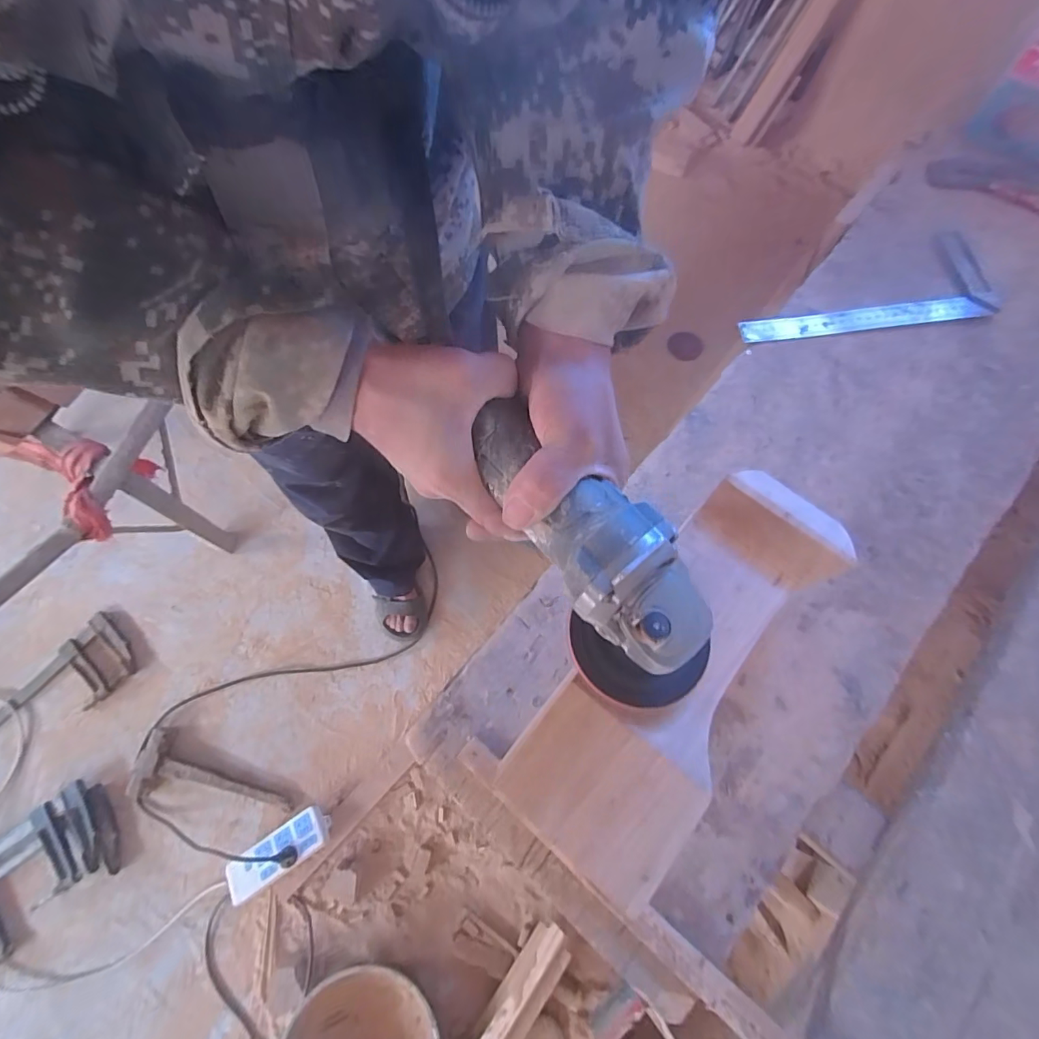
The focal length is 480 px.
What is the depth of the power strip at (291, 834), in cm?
93.6
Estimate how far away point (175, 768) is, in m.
0.987
